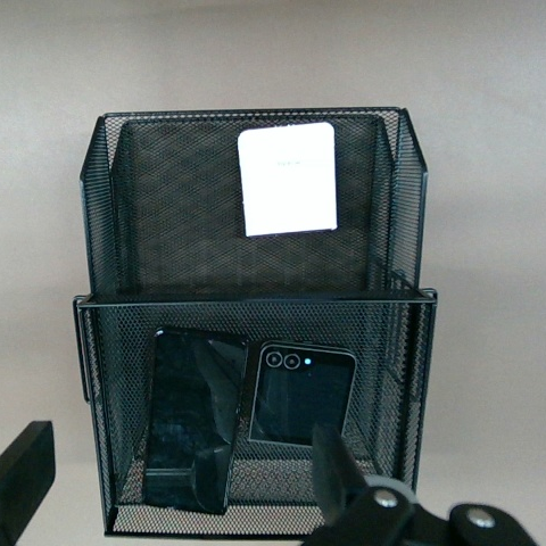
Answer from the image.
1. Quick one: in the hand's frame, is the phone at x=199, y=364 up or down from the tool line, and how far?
down by 2.9 cm
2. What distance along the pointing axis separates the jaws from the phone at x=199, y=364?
~17.1 cm
